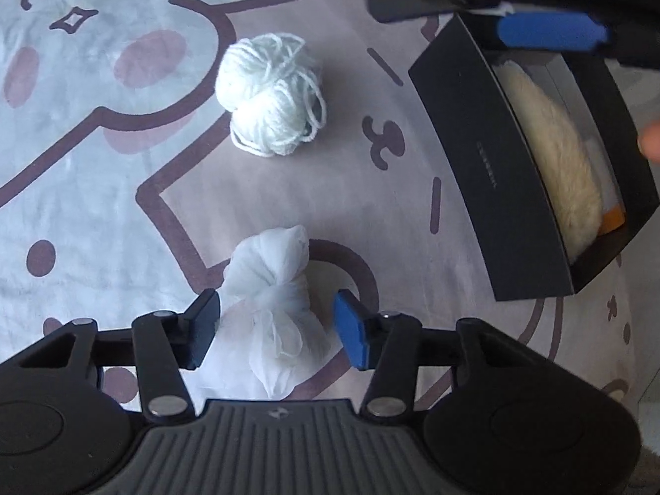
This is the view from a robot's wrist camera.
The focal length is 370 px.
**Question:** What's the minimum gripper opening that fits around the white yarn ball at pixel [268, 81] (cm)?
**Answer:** Looks like 5.4 centimetres.

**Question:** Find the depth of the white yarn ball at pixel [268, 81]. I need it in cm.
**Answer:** 17.6 centimetres or so.

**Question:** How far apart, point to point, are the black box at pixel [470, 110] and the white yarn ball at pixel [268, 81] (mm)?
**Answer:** ~125 millimetres

